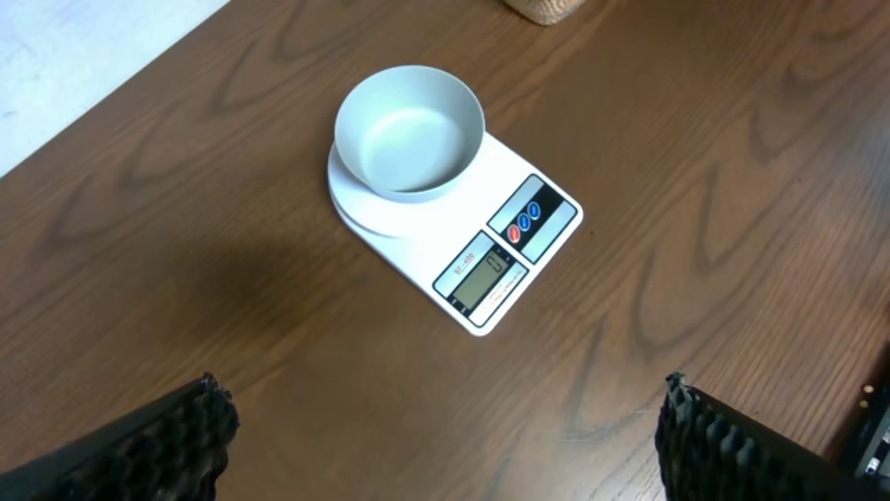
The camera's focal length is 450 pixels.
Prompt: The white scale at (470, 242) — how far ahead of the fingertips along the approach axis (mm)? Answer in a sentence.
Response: In the pointing direction, the distance still to close between the jaws and the white scale at (470, 242) is 286 millimeters.

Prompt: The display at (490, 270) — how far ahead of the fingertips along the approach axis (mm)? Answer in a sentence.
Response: In the pointing direction, the distance still to close between the jaws and the display at (490, 270) is 271 millimeters.

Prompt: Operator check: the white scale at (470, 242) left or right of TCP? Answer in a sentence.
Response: Horizontally, the white scale at (470, 242) is offset from the gripper to the right.

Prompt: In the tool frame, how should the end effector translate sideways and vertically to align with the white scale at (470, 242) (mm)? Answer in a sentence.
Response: The sideways and vertical offset from the gripper's axis to the white scale at (470, 242) is 19 millimeters right and 95 millimeters down.

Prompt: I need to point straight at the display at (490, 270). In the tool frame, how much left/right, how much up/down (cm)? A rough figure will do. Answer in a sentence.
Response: In the gripper frame, pointing the fingers straight at the display at (490, 270) calls for a shift of 4 centimeters right and 11 centimeters down.

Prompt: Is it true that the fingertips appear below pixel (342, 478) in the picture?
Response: No.

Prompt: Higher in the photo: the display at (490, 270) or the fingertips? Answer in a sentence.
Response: In the photo, the display at (490, 270) appears higher than the fingertips.

